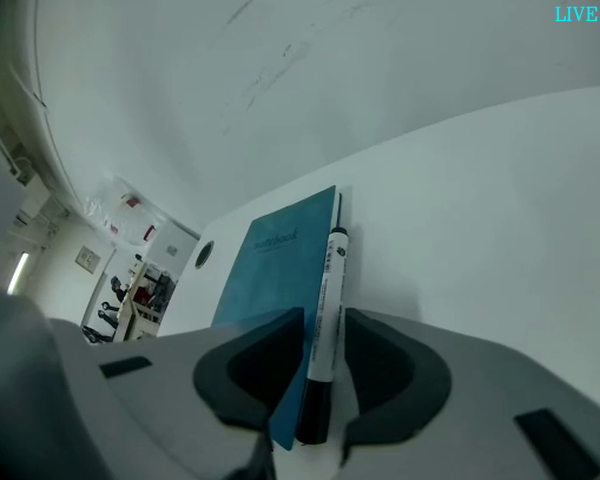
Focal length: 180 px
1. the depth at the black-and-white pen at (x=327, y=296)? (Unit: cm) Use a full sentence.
The estimated depth of the black-and-white pen at (x=327, y=296) from the camera is 11.6 centimetres.
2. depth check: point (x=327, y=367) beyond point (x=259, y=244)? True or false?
False
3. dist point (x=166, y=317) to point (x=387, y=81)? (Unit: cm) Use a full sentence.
The actual distance between point (x=166, y=317) and point (x=387, y=81) is close to 67.0 centimetres.
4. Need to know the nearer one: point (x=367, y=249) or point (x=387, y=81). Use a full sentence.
Looking at point (x=367, y=249) and point (x=387, y=81), the camera sits closer to point (x=367, y=249).
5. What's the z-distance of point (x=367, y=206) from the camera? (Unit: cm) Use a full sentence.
The depth of point (x=367, y=206) is 15.0 centimetres.
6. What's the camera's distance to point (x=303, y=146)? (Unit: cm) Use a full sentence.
Seen from the camera, point (x=303, y=146) lies at a depth of 41.2 centimetres.
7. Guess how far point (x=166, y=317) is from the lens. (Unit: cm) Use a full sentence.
The scene depth at point (x=166, y=317) is 34.7 centimetres.
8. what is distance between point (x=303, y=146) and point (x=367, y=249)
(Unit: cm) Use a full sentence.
Point (x=303, y=146) and point (x=367, y=249) are 37.5 centimetres apart.
